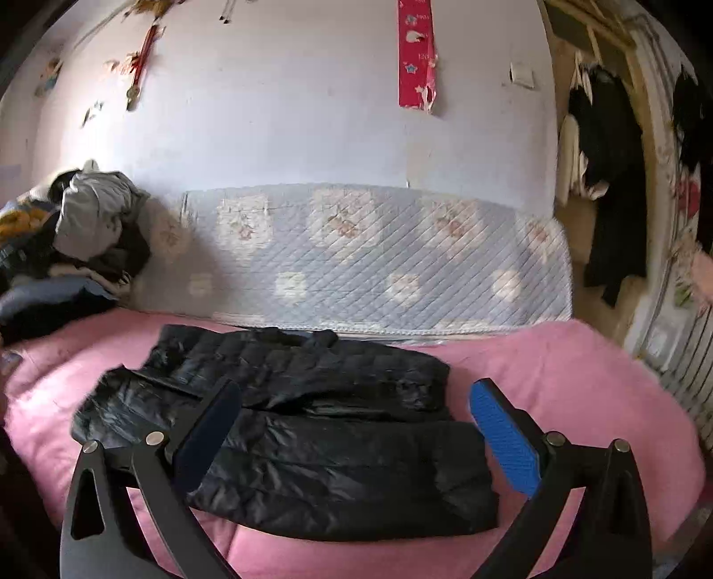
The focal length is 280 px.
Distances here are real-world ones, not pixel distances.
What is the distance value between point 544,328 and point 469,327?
0.205 metres

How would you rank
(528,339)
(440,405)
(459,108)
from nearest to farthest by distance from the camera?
1. (440,405)
2. (528,339)
3. (459,108)

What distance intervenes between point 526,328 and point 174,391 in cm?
82.0

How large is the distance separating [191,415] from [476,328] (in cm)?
71.0

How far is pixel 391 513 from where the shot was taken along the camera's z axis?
0.619 ft

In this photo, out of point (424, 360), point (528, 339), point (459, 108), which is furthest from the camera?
point (459, 108)

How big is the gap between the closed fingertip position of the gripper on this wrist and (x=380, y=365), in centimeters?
32.0

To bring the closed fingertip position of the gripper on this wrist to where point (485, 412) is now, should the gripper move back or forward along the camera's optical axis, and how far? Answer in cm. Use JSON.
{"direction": "back", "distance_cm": 3.1}

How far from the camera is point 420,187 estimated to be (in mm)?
773

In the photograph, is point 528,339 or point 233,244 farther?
point 233,244

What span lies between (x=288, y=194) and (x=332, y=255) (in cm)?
22.1

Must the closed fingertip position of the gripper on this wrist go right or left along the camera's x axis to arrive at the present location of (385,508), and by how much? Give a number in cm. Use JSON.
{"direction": "right", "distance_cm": 2.6}

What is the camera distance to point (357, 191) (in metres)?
0.709

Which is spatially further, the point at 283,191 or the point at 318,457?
the point at 283,191

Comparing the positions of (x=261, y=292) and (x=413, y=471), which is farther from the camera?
(x=261, y=292)

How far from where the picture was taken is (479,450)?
24.3 centimetres

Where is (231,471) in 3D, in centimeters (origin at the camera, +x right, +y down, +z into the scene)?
(-12.8, 18.0, 22.4)

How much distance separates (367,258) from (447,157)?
41.5 cm

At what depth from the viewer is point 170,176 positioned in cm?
77.4

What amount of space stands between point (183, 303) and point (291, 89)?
75.5 centimetres

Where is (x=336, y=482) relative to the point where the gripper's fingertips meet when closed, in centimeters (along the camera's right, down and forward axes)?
(-1.9, 14.1, 9.3)

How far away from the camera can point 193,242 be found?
28.99 inches

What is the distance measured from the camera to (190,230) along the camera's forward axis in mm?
734

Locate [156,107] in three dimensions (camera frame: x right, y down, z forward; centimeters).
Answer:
(-80.3, -76.8, 68.2)

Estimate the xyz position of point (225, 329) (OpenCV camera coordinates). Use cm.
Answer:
(-31.8, 7.8, 62.1)

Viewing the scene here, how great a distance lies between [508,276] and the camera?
68.8cm

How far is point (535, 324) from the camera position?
2.195 feet
